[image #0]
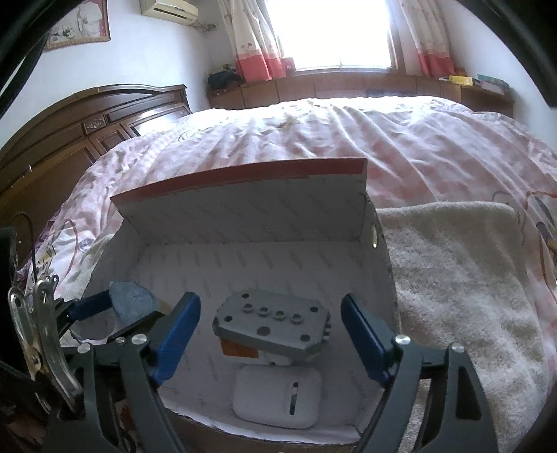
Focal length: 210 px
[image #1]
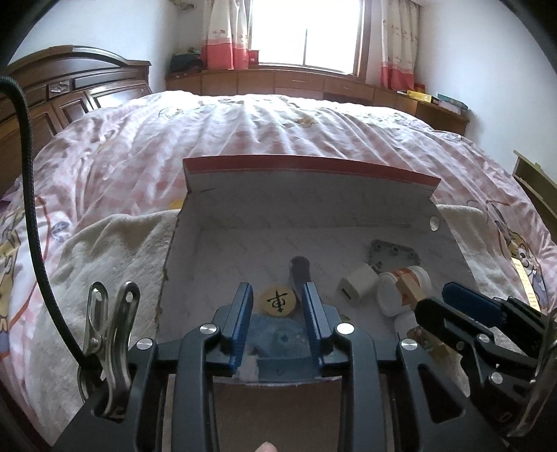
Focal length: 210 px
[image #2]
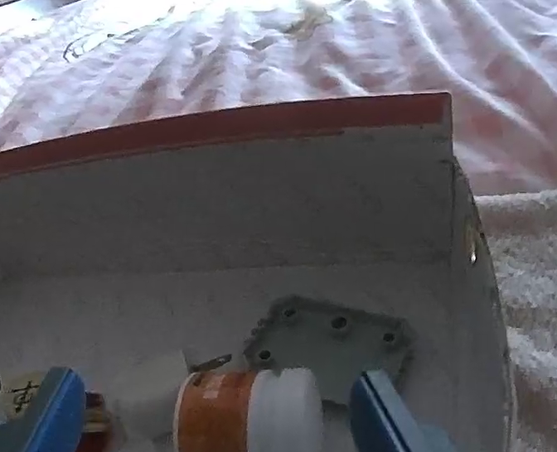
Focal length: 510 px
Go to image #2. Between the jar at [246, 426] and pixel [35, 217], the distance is eighteen centimetres.
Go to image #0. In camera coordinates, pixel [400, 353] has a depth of six centimetres.
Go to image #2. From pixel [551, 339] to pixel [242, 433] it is thirteen centimetres.
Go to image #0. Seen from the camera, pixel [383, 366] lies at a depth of six centimetres.
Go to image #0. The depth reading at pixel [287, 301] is thirteen centimetres.
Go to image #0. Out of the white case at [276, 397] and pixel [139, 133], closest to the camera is the white case at [276, 397].
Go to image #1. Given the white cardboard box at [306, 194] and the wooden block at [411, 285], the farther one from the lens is the white cardboard box.
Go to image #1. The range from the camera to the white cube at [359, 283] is seventeen centimetres.
